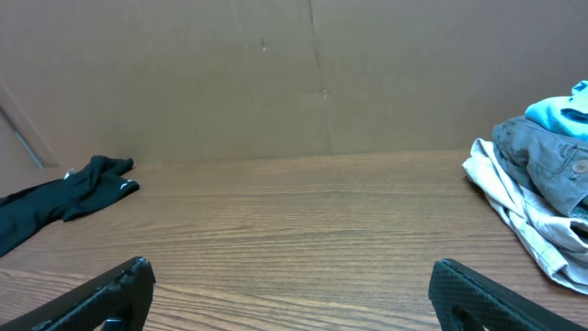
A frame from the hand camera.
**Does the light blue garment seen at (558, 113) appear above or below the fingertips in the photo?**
Above

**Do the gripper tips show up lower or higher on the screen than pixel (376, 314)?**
Higher

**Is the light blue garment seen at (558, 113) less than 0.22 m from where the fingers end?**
No

